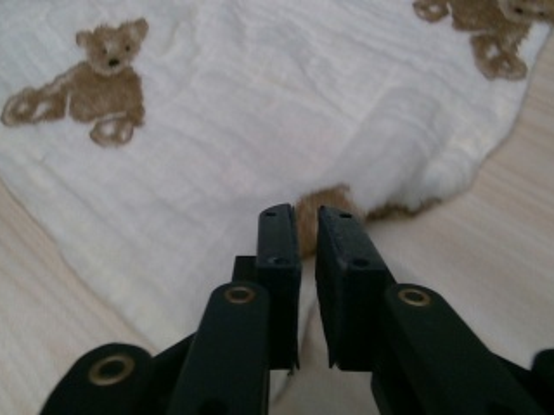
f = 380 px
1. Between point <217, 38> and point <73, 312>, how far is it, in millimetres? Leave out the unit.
145
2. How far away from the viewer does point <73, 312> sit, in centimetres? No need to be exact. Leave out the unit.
13
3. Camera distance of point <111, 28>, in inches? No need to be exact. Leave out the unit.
8
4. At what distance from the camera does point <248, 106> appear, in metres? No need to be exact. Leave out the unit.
0.17
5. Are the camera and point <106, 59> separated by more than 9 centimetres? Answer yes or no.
yes
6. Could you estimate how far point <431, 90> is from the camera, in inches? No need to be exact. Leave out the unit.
7
